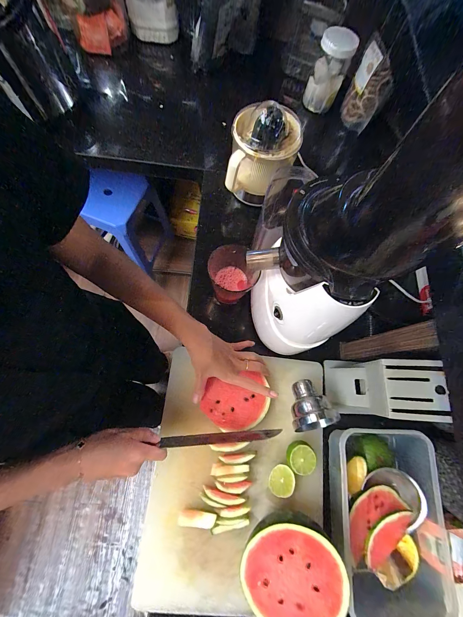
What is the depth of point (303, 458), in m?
0.412
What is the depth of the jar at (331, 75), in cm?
66.9
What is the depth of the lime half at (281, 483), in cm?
42.2
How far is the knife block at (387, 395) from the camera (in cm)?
40.6
